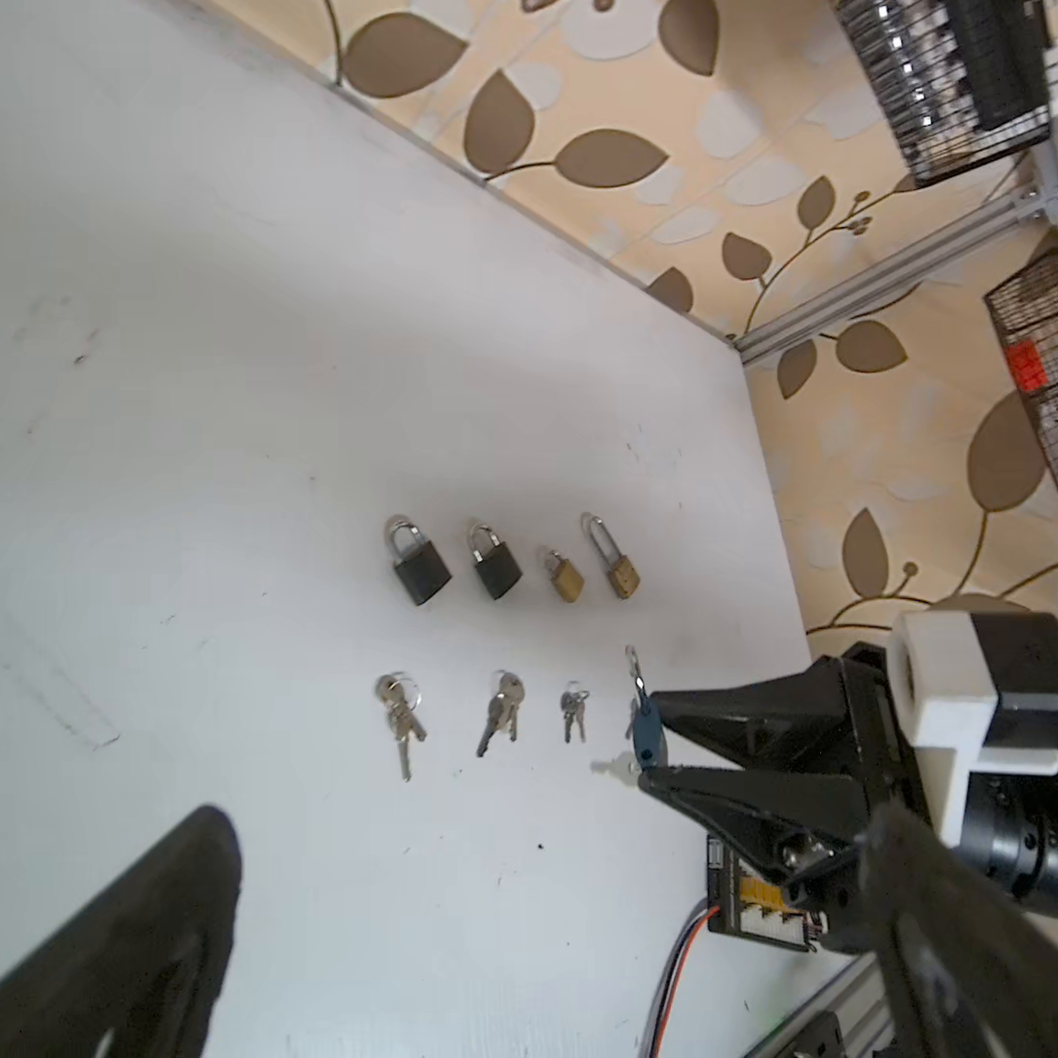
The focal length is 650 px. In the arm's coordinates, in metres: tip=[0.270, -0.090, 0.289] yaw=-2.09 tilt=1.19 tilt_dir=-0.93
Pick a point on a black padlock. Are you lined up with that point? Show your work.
Black padlock: at (423, 572)
Where the gripper would land if it went straight down: (52, 887)
Gap right in the picture: about 0.148 m
Gap up in the picture: about 0.165 m
Picture right, in the arm's axes = (cos(yaw), sin(yaw)) = (cos(-2.09), sin(-2.09)) = (-0.496, -0.868)
Picture up, in the arm's axes = (-sin(yaw), cos(yaw)) = (0.868, -0.496)
Move = gap right * picture right + gap up * picture up = 0.148 * (-0.496, -0.868) + 0.165 * (0.868, -0.496) = (0.070, -0.210) m
Goal = tip + move = (0.270, -0.090) + (0.070, -0.210) = (0.340, -0.300) m
Length of the move = sqrt(0.070^2 + (-0.210)^2) = 0.221 m
Lined up (within 0.02 m)? 0.221 >= 0.02, so no
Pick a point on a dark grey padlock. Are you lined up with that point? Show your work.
Dark grey padlock: at (494, 560)
Where the gripper would land if it went straight down: (52, 887)
Gap right in the picture: about 0.207 m
Gap up in the picture: about 0.192 m
Picture right, in the arm's axes = (cos(yaw), sin(yaw)) = (cos(-2.09), sin(-2.09)) = (-0.496, -0.868)
Picture up, in the arm's axes = (-sin(yaw), cos(yaw)) = (0.868, -0.496)
Move = gap right * picture right + gap up * picture up = 0.207 * (-0.496, -0.868) + 0.192 * (0.868, -0.496) = (0.064, -0.275) m
Goal = tip + move = (0.270, -0.090) + (0.064, -0.275) = (0.334, -0.365) m
Length of the move = sqrt(0.064^2 + (-0.275)^2) = 0.282 m
Lined up (within 0.02 m)? 0.282 >= 0.02, so no
